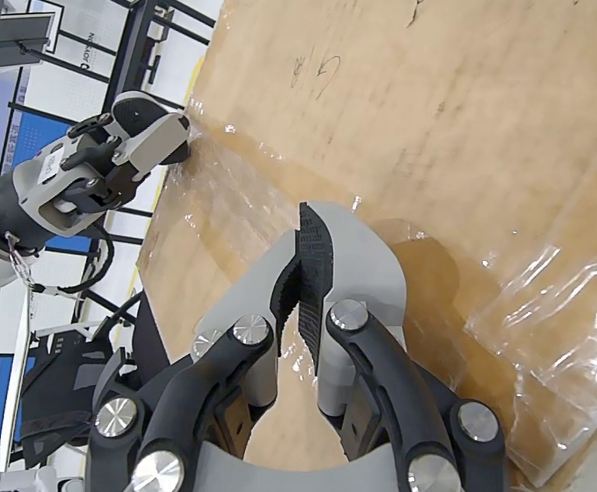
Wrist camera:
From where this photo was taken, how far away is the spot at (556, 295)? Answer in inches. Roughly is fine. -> 3 inches
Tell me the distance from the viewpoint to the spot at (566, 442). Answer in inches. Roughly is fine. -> 3 inches
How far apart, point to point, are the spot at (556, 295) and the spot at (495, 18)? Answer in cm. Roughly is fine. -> 7 centimetres
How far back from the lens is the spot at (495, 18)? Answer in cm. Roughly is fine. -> 9 centimetres
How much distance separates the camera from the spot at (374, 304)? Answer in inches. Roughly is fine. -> 4 inches
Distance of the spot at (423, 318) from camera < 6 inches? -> Yes
